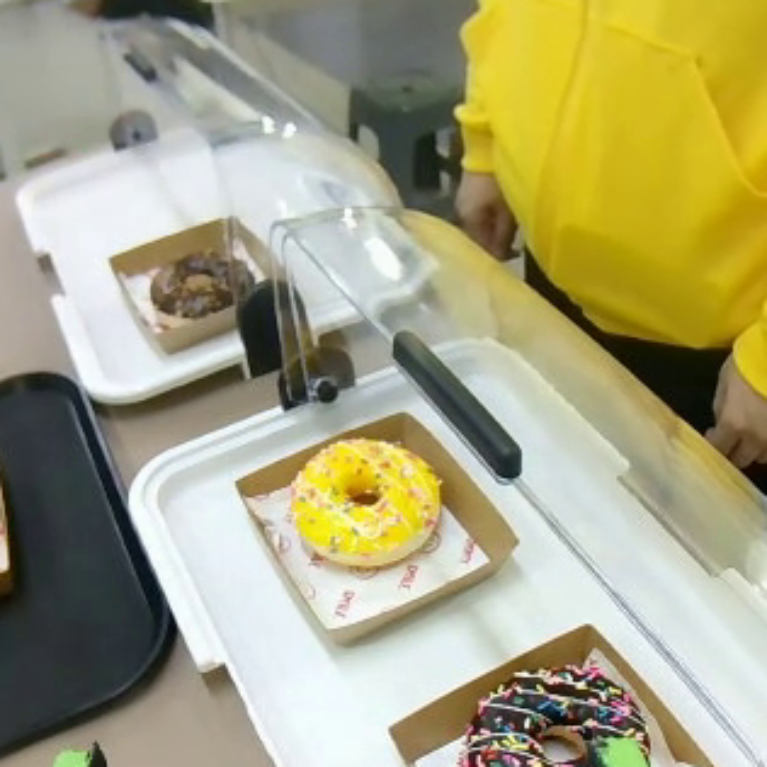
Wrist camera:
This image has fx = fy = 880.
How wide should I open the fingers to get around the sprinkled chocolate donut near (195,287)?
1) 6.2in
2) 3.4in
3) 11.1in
2
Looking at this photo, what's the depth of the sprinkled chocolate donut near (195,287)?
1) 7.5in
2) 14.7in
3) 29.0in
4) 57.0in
3
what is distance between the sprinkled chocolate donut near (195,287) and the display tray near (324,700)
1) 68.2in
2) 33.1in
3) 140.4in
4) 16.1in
4
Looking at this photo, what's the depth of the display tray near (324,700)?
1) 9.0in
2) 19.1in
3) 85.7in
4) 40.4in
2
